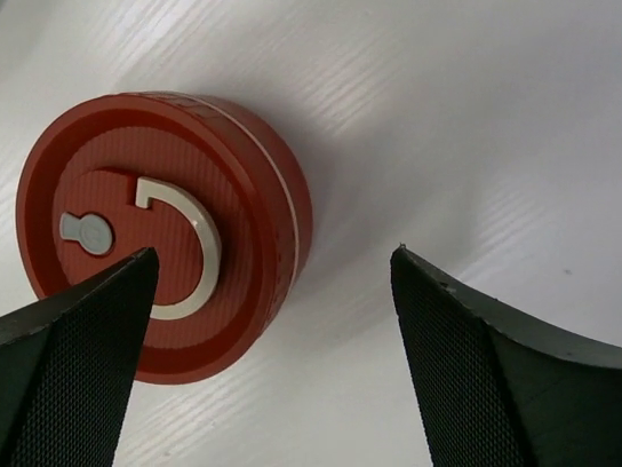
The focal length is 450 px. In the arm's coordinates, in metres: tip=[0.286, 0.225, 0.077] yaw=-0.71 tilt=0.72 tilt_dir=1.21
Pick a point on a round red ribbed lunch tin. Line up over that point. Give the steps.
Round red ribbed lunch tin: pixel (186, 175)
Where the gripper would land: (272, 255)
Gap right in the picture ~ -0.034 m
Gap up in the picture ~ 0.025 m
Picture right, in the arm's axes = (cos(yaw), sin(yaw)) = (cos(-0.71), sin(-0.71)) = (0.758, -0.652)
Picture up, in the arm's axes = (-sin(yaw), cos(yaw)) = (0.652, 0.758)
Move = gap right * picture right + gap up * picture up = -0.034 * (0.758, -0.652) + 0.025 * (0.652, 0.758) = (-0.009, 0.041) m
Target = tip + move = (0.286, 0.225) + (-0.009, 0.041) = (0.277, 0.266) m
Length of the move = sqrt((-0.009)**2 + 0.041**2) = 0.042 m
Lined up before moving (within 0.02 m)? 0.042 >= 0.02, so no
